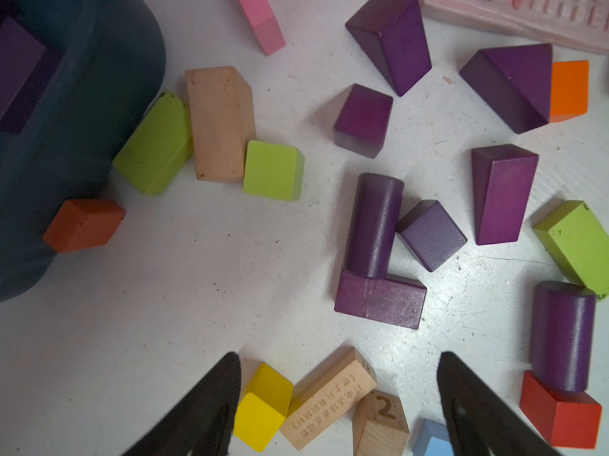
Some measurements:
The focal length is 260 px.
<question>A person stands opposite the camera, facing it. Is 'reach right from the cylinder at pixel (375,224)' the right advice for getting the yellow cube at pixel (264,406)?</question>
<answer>yes</answer>
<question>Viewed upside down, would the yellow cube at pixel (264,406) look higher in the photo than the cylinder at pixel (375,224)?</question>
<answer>yes</answer>
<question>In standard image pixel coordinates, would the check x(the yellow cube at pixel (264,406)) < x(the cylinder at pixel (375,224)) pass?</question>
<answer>yes</answer>
